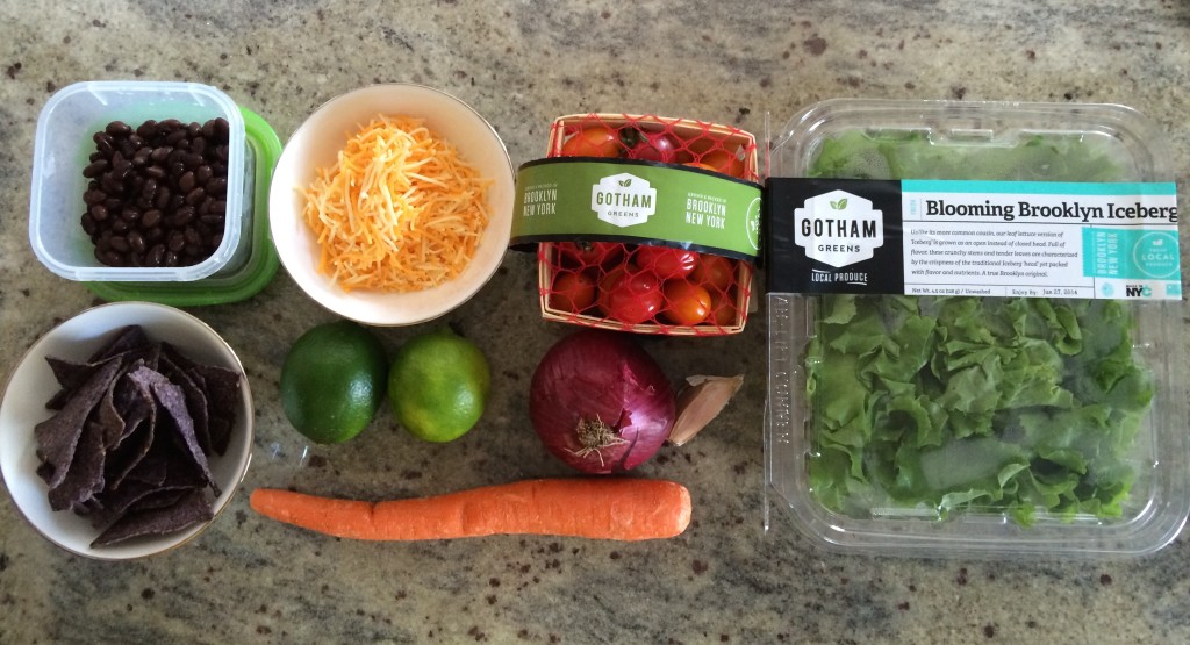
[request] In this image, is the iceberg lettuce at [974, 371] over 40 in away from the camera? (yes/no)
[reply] no
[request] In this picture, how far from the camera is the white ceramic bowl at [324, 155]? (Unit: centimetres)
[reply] Roughly 51.4 cm from the viewpoint.
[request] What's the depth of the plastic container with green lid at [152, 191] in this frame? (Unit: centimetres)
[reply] Looks like 50.0 cm.
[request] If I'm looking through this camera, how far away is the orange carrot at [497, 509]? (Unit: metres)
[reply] Its depth is about 0.529 m.
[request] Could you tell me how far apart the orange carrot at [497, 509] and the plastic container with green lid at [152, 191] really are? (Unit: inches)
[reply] roughly 10.0 in
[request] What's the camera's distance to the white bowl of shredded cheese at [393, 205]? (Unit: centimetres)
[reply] Depth: 48.4 cm.
